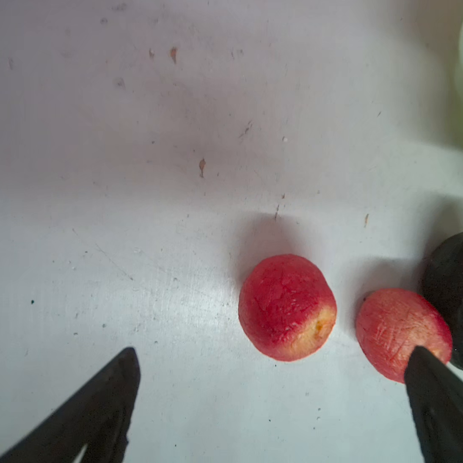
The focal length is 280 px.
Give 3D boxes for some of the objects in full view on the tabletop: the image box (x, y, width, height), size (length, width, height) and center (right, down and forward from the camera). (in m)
- red apple: [239, 254, 98, 107], [0.049, 0.046, 0.055], [0.029, 0.034, 0.172] m

